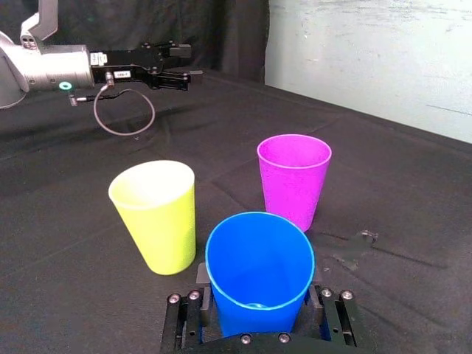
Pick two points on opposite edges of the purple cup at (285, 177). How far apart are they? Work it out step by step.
True size ≈ 5.5 cm
Edge pixels: (261, 170), (322, 188)
Size in pixels = √((322 - 261)² + (188 - 170)²) = 64 px
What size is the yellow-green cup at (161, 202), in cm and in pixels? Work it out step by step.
True size ≈ 9.2 cm
Edge pixels: (140, 164), (193, 259)
Size in pixels = √((193 - 140)² + (259 - 164)²) = 109 px
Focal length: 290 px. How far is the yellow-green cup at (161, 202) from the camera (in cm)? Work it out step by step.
Depth = focal length × true size / size in pixels = 290 × 9.2 / 109 = 24.5 cm
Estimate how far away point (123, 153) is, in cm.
43.9
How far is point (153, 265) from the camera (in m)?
0.242
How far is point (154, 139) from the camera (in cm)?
47.2
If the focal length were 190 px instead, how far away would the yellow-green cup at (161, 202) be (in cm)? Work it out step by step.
Depth = focal length × true size / size in pixels = 190 × 9.2 / 109 = 16.0 cm
